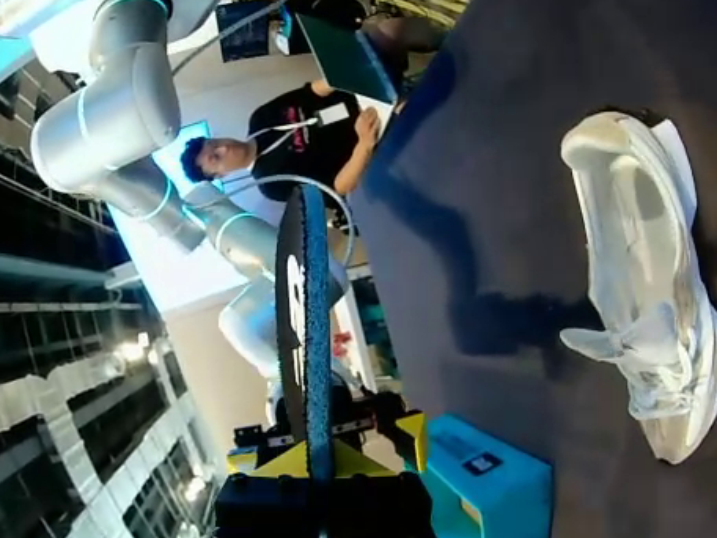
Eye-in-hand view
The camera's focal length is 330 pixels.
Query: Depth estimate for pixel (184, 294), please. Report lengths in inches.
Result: 74.4 in.
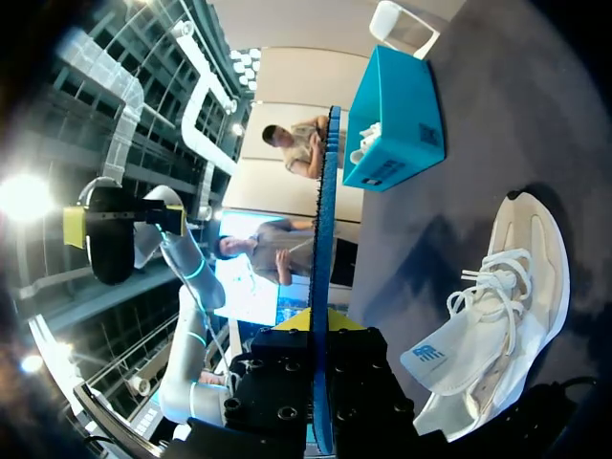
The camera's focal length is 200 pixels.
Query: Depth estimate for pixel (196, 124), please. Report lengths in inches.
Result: 161.2 in.
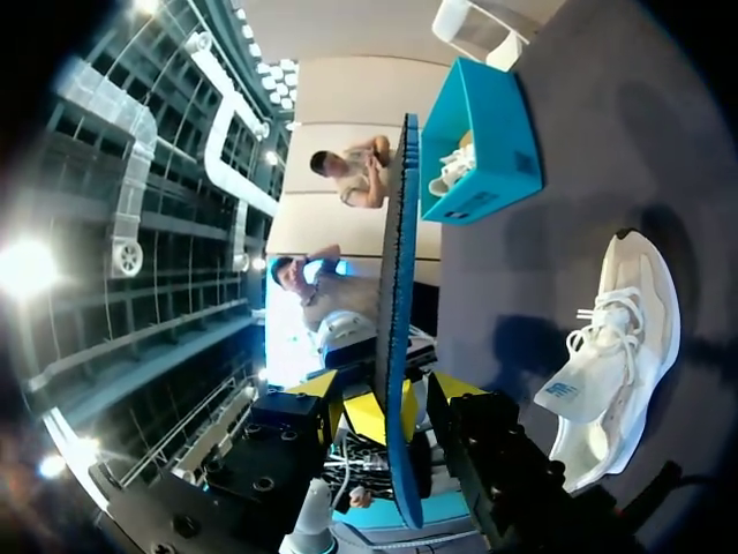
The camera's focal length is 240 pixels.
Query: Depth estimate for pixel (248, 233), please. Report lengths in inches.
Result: 226.9 in.
